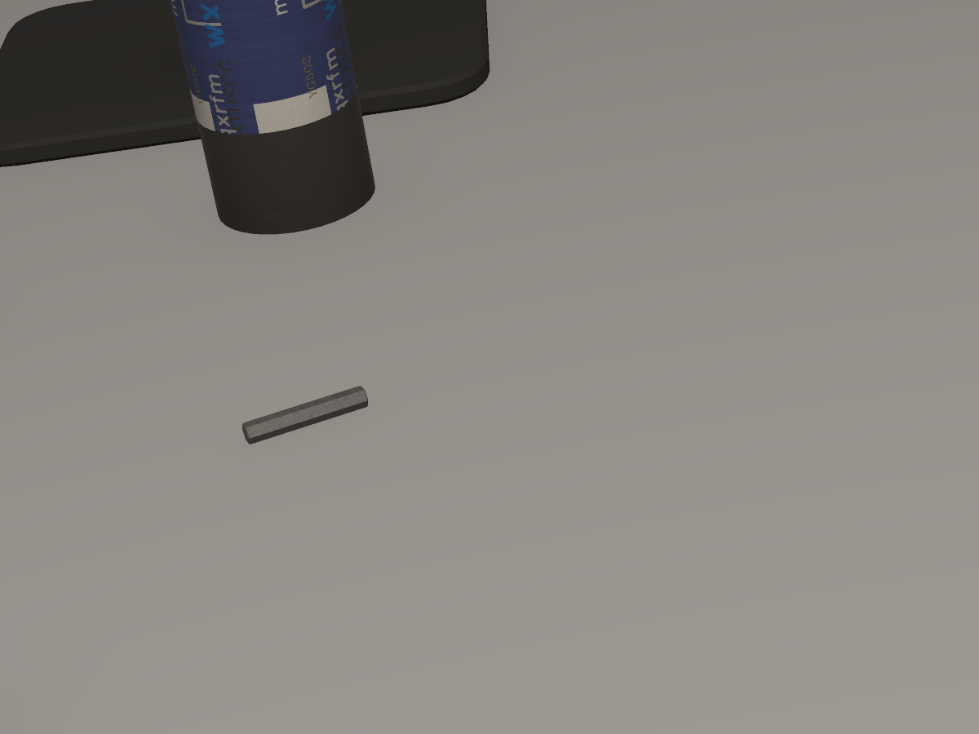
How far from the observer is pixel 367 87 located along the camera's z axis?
952mm

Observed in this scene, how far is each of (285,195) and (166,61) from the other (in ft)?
0.548

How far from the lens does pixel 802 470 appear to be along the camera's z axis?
66.9 centimetres

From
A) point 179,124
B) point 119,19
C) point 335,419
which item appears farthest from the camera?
point 119,19

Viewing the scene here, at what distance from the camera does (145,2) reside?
3.569 ft

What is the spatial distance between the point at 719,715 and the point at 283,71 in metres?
0.345

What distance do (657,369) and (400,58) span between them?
0.946ft

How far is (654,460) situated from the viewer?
27.01 inches

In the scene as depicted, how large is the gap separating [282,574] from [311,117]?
0.236 metres

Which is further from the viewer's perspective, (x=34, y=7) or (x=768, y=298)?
(x=34, y=7)

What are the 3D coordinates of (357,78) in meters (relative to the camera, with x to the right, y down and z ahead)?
(-0.054, -0.117, 0.962)

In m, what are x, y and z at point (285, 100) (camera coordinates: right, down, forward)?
(-0.072, -0.094, 0.840)

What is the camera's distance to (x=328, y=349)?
77.8cm

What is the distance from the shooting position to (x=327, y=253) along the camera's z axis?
84.3 cm

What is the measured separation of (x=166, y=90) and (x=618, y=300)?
286 mm

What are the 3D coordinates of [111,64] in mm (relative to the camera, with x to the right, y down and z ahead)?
(-163, -131, 1021)

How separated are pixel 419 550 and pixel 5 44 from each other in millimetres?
489

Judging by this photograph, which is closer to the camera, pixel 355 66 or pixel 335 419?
pixel 335 419

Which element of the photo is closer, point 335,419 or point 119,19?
point 335,419

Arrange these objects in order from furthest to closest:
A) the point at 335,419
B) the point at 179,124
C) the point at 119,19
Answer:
the point at 119,19, the point at 179,124, the point at 335,419

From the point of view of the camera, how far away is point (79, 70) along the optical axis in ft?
3.346

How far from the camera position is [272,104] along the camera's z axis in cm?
83.9

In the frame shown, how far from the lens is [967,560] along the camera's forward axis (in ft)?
2.030
